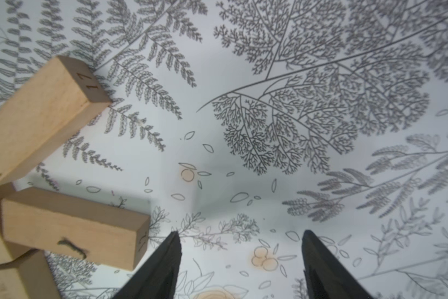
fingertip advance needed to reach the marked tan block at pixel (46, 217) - 7 millimeters.
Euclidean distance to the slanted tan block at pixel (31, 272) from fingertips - 133 millimeters.
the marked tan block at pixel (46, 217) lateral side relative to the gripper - Left.
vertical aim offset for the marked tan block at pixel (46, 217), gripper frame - 6 millimeters up.
